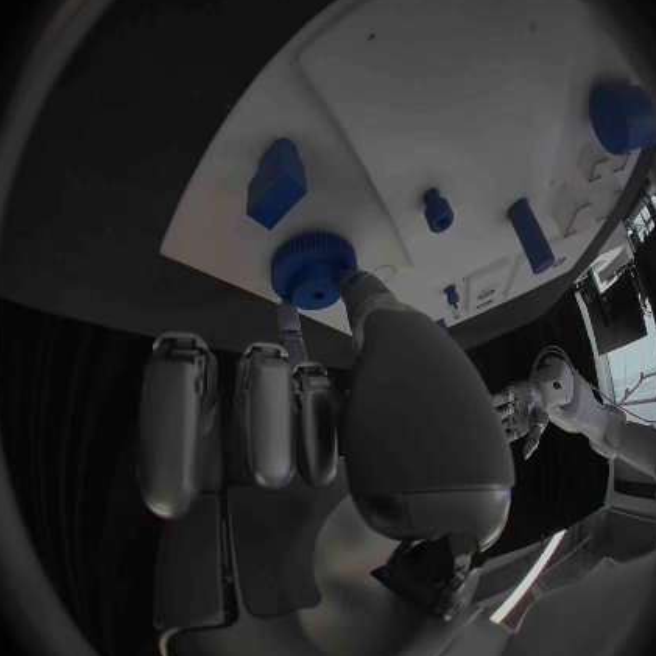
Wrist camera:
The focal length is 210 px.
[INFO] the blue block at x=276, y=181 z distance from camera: 2.5 inches
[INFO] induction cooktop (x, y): not in view
